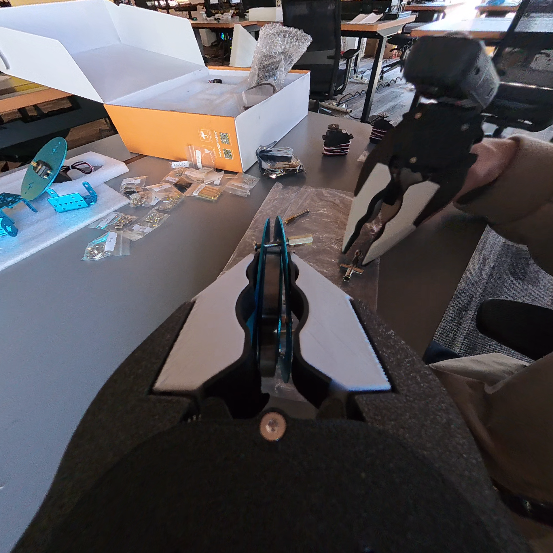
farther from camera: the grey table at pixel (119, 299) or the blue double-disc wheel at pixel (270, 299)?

grey table

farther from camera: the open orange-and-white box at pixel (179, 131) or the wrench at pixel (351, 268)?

open orange-and-white box

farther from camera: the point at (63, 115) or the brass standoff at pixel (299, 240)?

point at (63, 115)

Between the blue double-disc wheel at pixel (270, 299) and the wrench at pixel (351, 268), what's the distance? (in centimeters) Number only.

17

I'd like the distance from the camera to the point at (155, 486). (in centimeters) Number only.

4

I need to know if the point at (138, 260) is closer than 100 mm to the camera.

No

